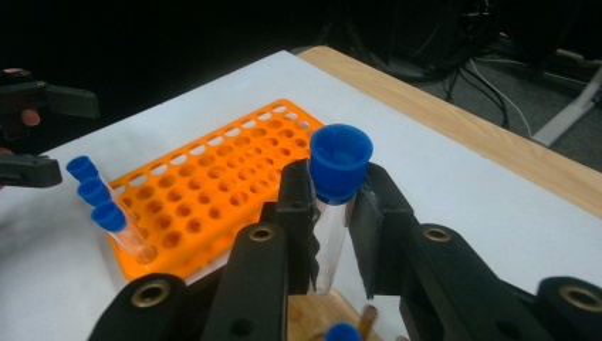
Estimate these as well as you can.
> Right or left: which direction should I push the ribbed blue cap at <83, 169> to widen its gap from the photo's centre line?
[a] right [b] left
[b]
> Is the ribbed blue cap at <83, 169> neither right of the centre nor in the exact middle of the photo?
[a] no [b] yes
[b]
